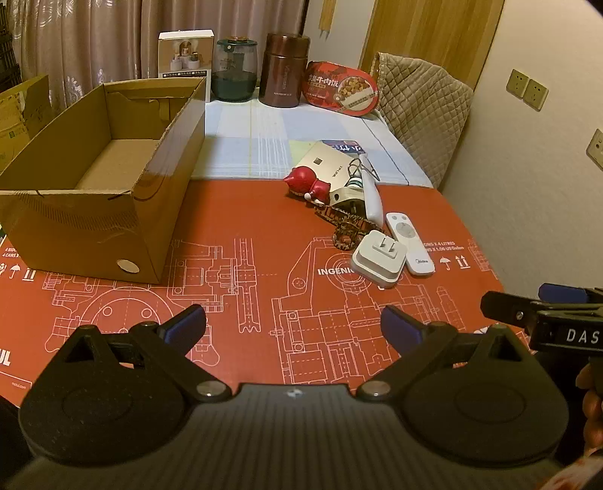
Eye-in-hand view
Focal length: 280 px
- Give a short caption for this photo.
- Robot grippers facing a cluttered table
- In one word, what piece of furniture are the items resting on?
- Table
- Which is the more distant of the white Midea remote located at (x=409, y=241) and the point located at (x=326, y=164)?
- The point located at (x=326, y=164) lies farther out.
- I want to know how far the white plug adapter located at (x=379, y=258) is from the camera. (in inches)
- 13.0 inches.
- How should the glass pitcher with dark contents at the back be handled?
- Gently and upright, by its handle
